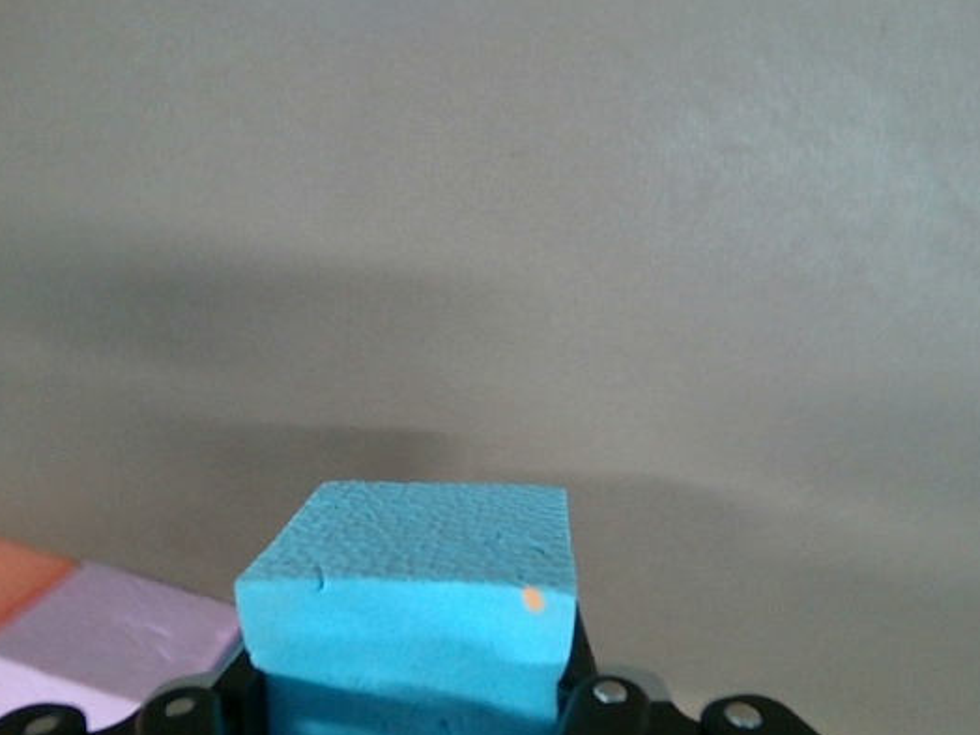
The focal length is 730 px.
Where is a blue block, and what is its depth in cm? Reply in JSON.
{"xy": [408, 610], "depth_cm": 11.5}
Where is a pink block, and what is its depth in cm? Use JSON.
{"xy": [109, 636], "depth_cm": 23.8}
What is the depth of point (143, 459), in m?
0.256
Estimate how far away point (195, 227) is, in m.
0.238
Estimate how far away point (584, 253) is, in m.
0.228
